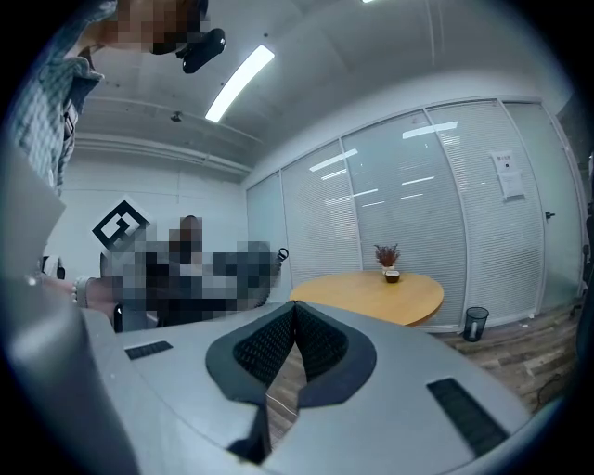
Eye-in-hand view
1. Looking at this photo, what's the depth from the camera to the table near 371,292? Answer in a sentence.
The picture puts the table near 371,292 at a depth of 0.7 m.
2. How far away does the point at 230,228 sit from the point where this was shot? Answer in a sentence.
From the viewpoint of this photo, the point at 230,228 is 2.5 m away.
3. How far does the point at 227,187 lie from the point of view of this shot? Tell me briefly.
The scene depth at the point at 227,187 is 2.6 m.
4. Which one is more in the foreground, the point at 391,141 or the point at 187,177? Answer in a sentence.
Between the point at 391,141 and the point at 187,177, the one closer to the camera is the point at 391,141.
